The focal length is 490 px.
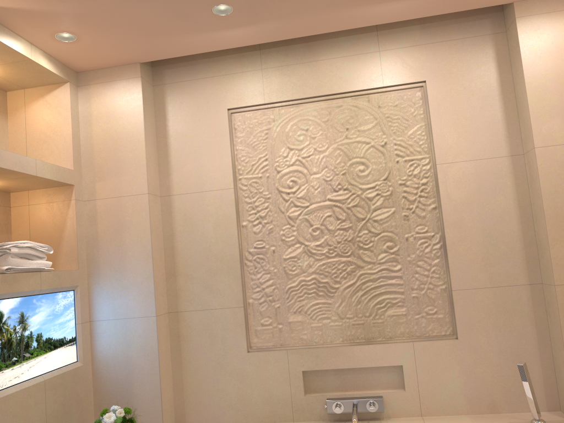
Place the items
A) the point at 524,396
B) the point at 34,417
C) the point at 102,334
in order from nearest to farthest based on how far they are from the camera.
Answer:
the point at 34,417 < the point at 524,396 < the point at 102,334

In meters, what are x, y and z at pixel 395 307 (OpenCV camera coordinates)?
(0.58, 0.49, 2.50)

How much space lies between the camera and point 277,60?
2.68 meters

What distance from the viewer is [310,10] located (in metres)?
2.26

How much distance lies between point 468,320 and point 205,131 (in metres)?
1.69

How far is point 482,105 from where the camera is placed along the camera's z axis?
8.15ft

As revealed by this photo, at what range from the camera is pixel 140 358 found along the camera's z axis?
251 cm

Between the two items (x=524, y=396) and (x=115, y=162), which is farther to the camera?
(x=115, y=162)

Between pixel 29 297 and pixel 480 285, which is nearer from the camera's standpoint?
pixel 29 297

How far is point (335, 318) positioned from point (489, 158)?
1129mm

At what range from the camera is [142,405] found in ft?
8.15

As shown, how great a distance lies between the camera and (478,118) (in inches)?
97.7

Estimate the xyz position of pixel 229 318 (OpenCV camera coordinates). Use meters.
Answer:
(-0.28, 0.57, 2.60)

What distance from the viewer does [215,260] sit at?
264 cm

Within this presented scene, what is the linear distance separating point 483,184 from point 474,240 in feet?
0.94

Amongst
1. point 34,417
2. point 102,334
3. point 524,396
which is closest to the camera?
point 34,417

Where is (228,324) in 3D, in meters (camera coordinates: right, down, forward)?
(-0.28, 0.60, 2.60)

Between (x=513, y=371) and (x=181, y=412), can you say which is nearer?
(x=513, y=371)

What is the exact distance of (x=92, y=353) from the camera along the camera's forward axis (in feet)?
8.37

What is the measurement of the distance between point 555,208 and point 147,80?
2186 mm

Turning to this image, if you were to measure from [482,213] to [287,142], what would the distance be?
1.07m

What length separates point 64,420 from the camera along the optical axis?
2.28 meters

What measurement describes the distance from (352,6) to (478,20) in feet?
2.41
